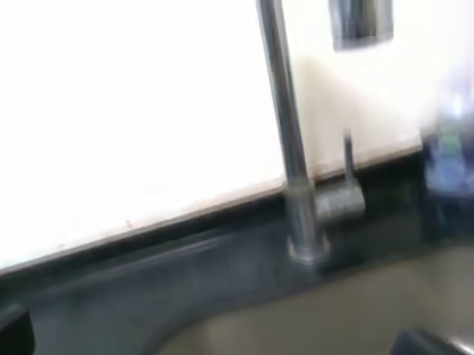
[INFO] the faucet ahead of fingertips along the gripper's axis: 30.8cm.
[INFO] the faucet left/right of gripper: Right.
